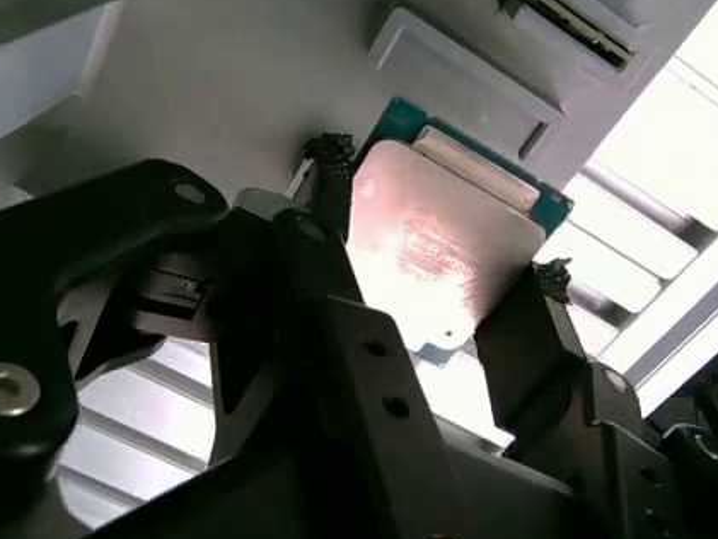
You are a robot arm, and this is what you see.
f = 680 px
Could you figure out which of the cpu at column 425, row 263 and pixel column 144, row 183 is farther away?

the cpu at column 425, row 263

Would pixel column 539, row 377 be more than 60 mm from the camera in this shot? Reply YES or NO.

YES

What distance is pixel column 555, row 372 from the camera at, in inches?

about 4.9 in

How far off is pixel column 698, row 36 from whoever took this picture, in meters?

about 0.193 m

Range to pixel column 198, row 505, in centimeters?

about 6.6 cm

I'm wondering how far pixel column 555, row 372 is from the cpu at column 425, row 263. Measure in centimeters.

about 3.6 cm

